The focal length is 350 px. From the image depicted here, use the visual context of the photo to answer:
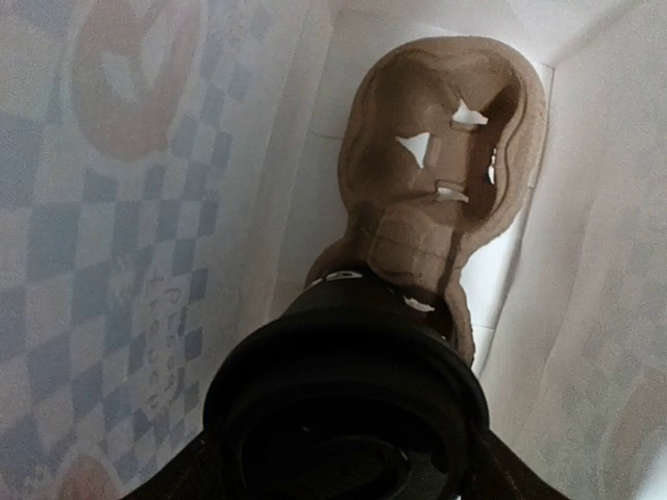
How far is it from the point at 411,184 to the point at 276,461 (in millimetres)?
154

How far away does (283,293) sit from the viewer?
0.781ft

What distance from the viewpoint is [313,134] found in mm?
229

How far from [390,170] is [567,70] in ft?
0.495

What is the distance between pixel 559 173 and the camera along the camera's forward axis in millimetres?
193

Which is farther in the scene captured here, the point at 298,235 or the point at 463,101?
the point at 298,235

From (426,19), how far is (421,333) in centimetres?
21.6

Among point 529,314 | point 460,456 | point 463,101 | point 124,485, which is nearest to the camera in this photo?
point 460,456

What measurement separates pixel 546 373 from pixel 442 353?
6.52 inches

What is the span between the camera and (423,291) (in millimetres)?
167

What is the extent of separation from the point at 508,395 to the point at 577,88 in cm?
21.6

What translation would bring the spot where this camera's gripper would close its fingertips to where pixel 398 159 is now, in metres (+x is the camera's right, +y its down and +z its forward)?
(0.030, -0.109, 0.095)

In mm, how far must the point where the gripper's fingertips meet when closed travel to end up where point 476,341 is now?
158

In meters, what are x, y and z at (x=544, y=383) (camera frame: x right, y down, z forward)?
(0.136, 0.083, 0.199)

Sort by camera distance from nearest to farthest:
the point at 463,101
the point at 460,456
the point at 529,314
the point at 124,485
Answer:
1. the point at 460,456
2. the point at 124,485
3. the point at 463,101
4. the point at 529,314

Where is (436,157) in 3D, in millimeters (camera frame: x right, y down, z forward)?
(53, -58, 187)

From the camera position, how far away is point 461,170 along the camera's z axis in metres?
0.189

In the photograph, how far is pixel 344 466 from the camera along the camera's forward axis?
77 millimetres

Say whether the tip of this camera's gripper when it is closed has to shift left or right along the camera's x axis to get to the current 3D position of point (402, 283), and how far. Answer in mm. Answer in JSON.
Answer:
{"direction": "right", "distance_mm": 28}

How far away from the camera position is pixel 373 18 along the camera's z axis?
0.205 meters

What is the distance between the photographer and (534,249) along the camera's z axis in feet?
0.668

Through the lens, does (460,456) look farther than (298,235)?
No

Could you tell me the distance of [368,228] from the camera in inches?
7.30

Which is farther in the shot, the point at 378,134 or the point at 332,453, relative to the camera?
the point at 378,134

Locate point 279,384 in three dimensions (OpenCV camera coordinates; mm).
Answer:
(-14, 29, 77)

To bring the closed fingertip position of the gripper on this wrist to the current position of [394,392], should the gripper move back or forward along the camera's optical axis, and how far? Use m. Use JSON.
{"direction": "back", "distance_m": 0.020}

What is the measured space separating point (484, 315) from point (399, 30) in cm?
20.4
